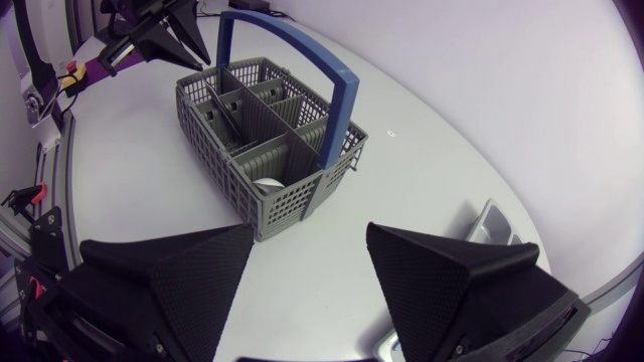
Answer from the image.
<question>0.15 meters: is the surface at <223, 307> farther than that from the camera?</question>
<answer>No.</answer>
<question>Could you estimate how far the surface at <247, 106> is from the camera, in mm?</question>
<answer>It's about 285 millimeters away.</answer>
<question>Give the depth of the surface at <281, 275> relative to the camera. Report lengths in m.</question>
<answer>Maybe 0.252 meters.</answer>
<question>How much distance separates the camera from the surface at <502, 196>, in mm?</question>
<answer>About 453 millimeters from the camera.</answer>
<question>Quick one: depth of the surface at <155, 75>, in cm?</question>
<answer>Approximately 43.7 centimeters.</answer>
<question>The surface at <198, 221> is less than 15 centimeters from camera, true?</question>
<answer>No.</answer>
